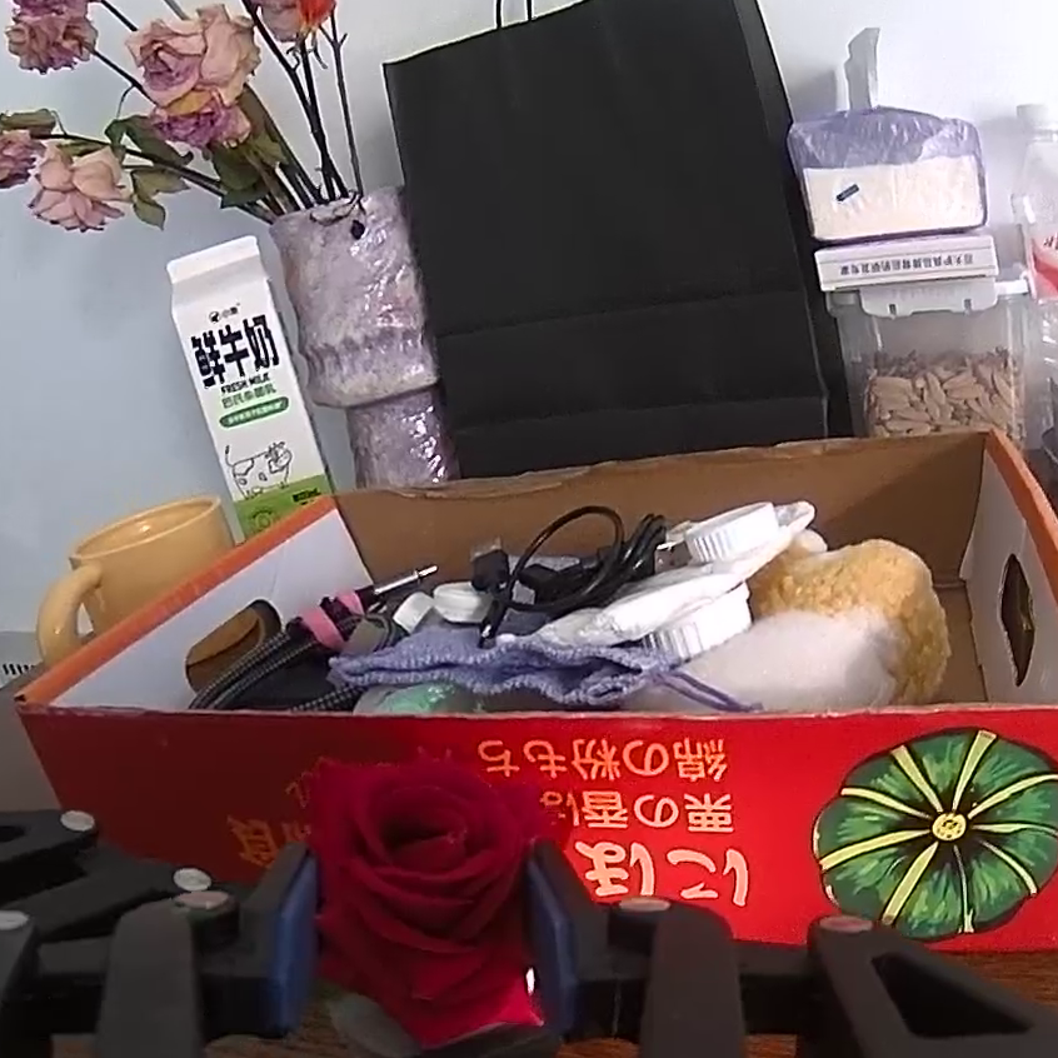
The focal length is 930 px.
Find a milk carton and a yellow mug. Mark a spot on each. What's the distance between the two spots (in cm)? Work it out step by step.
Milk carton: at (223, 307), depth ≈ 61.8 cm
Yellow mug: at (154, 549), depth ≈ 48.5 cm
Gap in the image plane ≈ 18.8 cm
Depth gap = 61.8 − 48.5 = 13.3 cm
Straight-line distance = √(gap in the image plane² + depth gap²) = √(18.8² + 13.3²) = 23.0 cm
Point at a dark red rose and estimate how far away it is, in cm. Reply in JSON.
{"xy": [418, 848], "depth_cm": 13.8}
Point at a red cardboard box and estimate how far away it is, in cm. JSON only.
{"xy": [953, 821], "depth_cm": 17.3}
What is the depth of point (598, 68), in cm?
47.4
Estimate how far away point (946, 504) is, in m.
0.347
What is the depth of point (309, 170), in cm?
63.3
